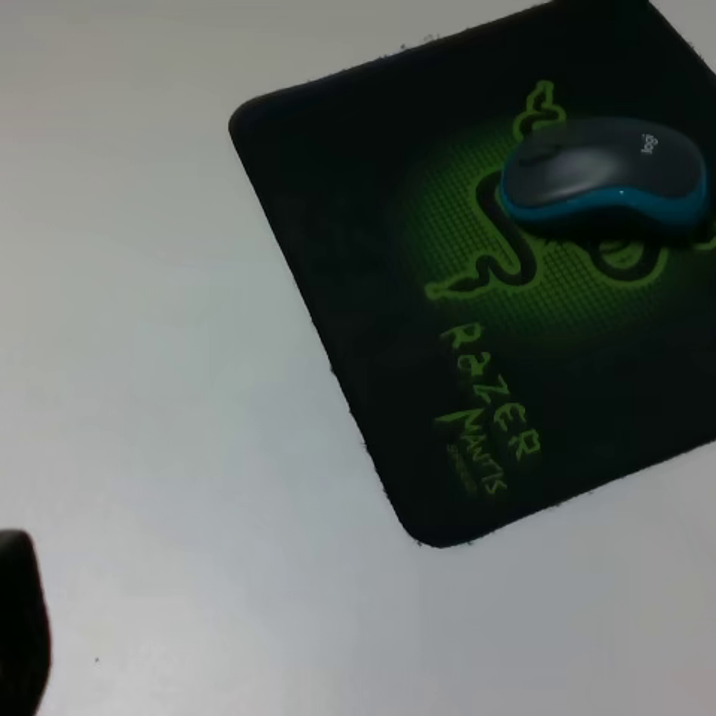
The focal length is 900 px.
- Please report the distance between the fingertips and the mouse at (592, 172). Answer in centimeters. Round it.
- Something like 33 centimeters.
